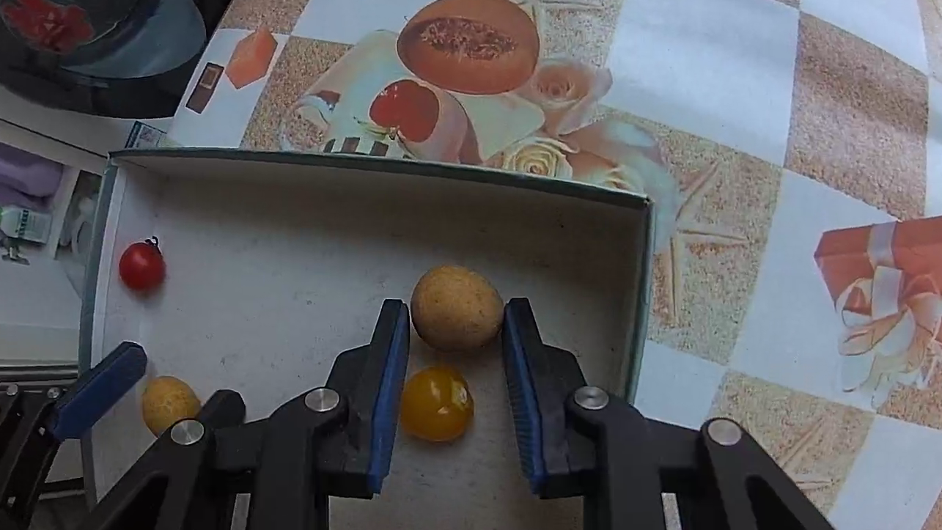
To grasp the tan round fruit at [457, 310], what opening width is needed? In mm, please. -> Approx. 24 millimetres.
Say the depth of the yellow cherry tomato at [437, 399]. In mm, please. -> Approx. 113 millimetres.
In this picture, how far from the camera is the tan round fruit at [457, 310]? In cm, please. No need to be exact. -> Approx. 11 centimetres.
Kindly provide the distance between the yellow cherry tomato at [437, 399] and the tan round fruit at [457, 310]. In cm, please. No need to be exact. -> Approx. 3 centimetres.
